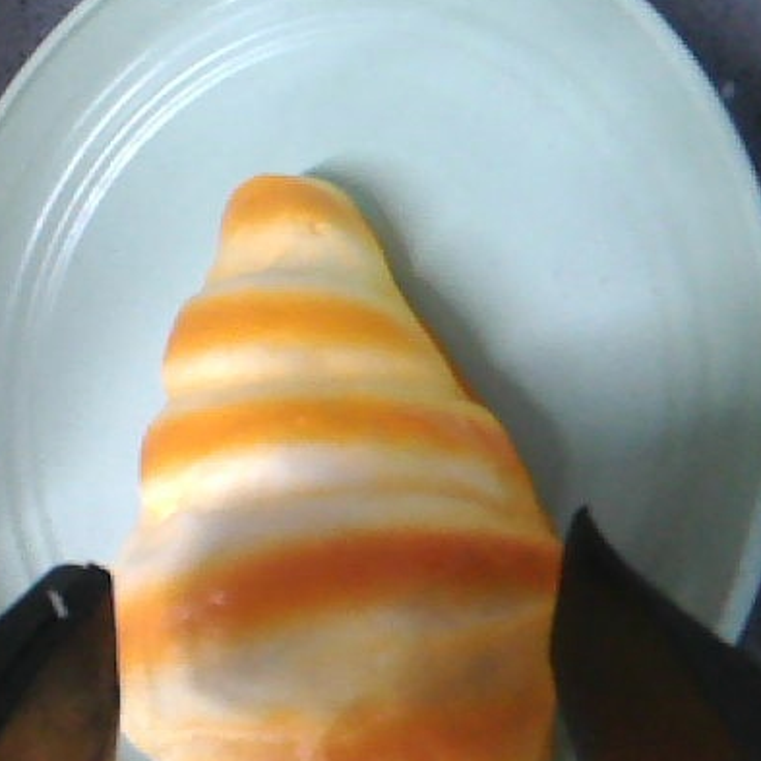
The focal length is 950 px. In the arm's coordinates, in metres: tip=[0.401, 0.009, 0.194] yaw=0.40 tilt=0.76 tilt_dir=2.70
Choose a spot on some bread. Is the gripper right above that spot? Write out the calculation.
Bread: at (339, 568)
Going straight down, the gripper lands at: (384, 620)
Gap right in the picture ≈ -0.006 m
Gap up in the picture ≈ 0.007 m
Picture right, in the arm's axes = (cos(yaw), sin(yaw)) = (cos(0.40), sin(0.40)) = (0.921, 0.389)
Picture up, in the arm's axes = (-sin(yaw), cos(yaw)) = (-0.389, 0.921)
Move = gap right × picture right + gap up × picture up = -0.006 × (0.921, 0.389) + 0.007 × (-0.389, 0.921) = (-0.008, 0.004) m
New position = tip + move = (0.401, 0.009) + (-0.008, 0.004) = (0.393, 0.013) m
Distance to move = √((-0.008)² + 0.004²) = 0.009 m
Lined up (within 0.02 m)? 0.009 < 0.02, so yes
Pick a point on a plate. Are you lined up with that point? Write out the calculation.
Plate: at (541, 155)
Going straight down, the gripper lands at: (384, 620)
Gap right in the picture ≈ 0.009 m
Gap up in the picture ≈ 0.080 m
Picture right, in the arm's axes = (cos(yaw), sin(yaw)) = (cos(0.40), sin(0.40)) = (0.921, 0.389)
Picture up, in the arm's axes = (-sin(yaw), cos(yaw)) = (-0.389, 0.921)
Move = gap right × picture right + gap up × picture up = 0.009 × (0.921, 0.389) + 0.080 × (-0.389, 0.921) = (-0.023, 0.077) m
New position = tip + move = (0.401, 0.009) + (-0.023, 0.077) = (0.378, 0.086) m
Distance to move = √((-0.023)² + 0.077²) = 0.080 m
Lined up (within 0.02 m)? 0.080 ≥ 0.02, so no
